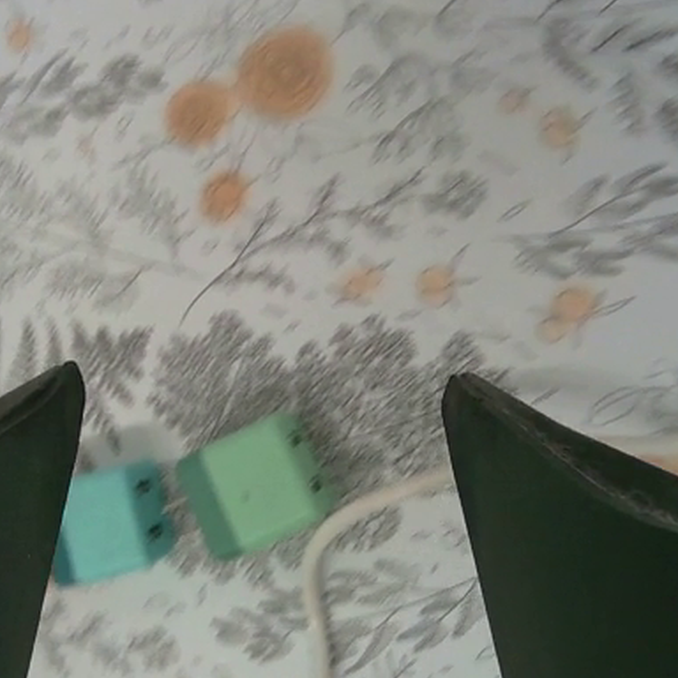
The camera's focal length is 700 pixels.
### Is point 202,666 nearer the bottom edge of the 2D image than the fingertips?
Yes.

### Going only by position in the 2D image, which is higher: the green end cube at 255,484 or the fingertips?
The fingertips.

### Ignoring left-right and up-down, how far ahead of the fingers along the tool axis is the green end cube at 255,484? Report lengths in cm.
Approximately 2.6 centimeters.

